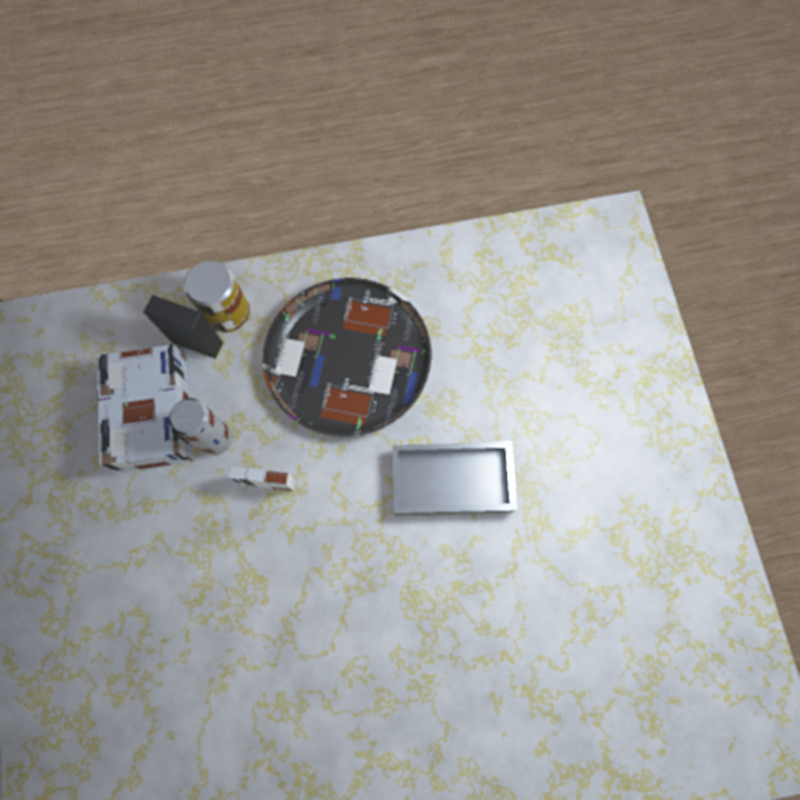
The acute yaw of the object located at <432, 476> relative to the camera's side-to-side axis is 1°.
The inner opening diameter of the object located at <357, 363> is 25.0 cm.
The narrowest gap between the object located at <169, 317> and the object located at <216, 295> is 1.3 cm.
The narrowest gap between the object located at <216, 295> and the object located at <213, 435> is 14.6 cm.
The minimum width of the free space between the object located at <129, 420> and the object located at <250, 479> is 7.6 cm.
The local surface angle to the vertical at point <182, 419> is 90°.
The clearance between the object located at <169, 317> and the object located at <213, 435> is 10.3 cm.
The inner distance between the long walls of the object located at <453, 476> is 8.3 cm.
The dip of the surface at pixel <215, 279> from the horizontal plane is 0°.
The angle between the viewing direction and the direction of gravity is 17°.
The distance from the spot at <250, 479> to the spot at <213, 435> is 8.1 cm.
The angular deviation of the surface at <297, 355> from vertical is 90°.
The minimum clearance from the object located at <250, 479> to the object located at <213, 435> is 4.1 cm.
